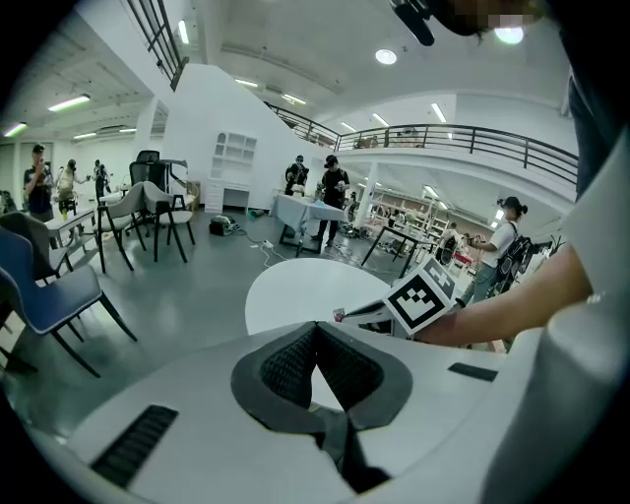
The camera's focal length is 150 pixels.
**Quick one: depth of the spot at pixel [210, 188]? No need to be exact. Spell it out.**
Two hundred eighty-four centimetres

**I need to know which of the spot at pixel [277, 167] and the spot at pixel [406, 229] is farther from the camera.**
The spot at pixel [277, 167]

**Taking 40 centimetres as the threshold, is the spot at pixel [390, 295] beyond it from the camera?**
Nope

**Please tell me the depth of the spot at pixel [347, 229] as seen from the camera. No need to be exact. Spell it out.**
Four hundred forty-five centimetres

